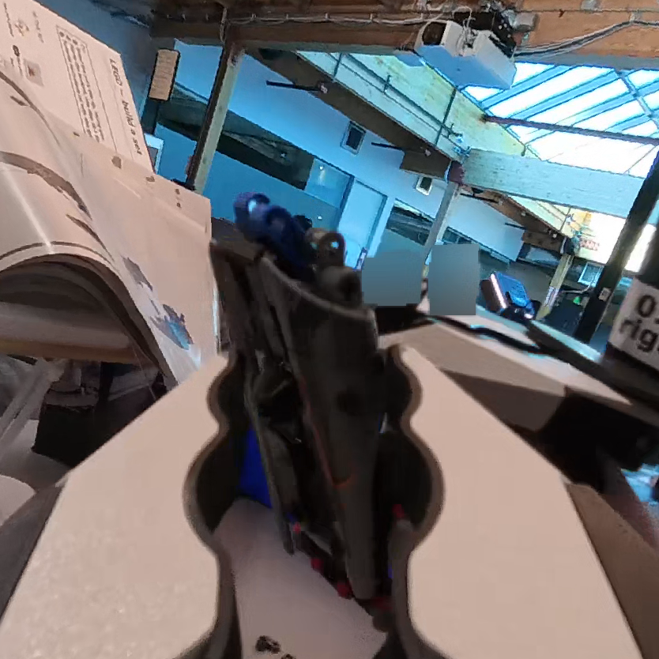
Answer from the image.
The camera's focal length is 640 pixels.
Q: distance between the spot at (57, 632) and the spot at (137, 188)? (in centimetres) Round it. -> approx. 51 centimetres
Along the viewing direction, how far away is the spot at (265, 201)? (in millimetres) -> approx. 155 millimetres
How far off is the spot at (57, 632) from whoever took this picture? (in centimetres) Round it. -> approx. 7 centimetres
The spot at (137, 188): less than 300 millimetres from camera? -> no
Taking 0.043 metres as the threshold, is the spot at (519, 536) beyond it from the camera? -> yes
